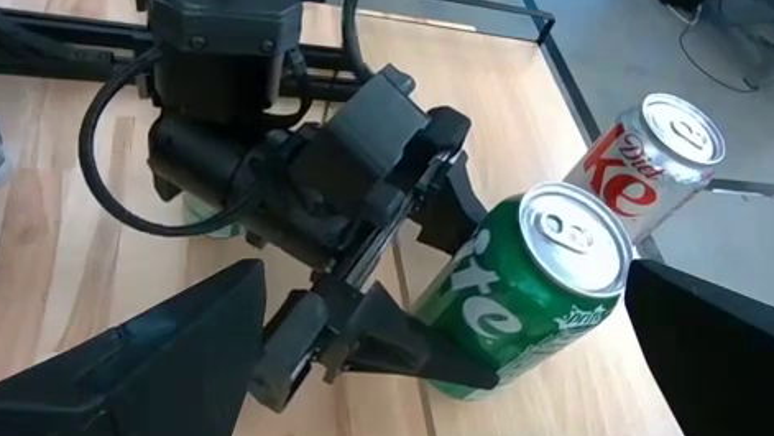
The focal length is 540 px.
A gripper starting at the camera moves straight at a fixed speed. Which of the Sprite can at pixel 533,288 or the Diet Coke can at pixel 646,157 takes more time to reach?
the Diet Coke can
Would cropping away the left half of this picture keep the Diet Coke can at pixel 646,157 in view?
yes
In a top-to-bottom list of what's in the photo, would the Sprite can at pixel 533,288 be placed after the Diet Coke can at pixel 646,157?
yes
